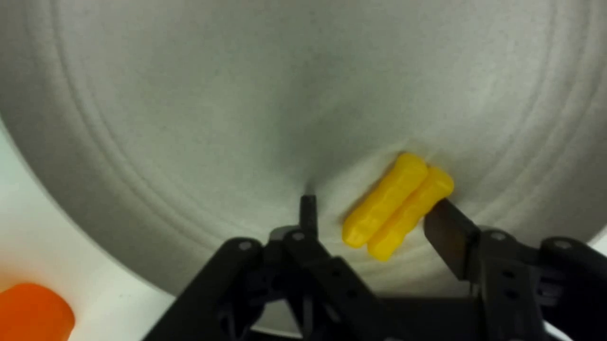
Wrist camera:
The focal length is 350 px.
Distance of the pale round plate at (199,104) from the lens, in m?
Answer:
Its depth is about 0.15 m.
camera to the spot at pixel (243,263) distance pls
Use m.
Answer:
About 0.11 m.
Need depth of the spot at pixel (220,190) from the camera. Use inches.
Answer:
Approximately 7 in.
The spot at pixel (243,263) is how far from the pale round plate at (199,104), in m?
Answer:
My estimate is 0.07 m.
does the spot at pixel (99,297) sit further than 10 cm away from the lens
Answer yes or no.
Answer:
Yes
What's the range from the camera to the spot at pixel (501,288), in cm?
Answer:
Depth: 9 cm.
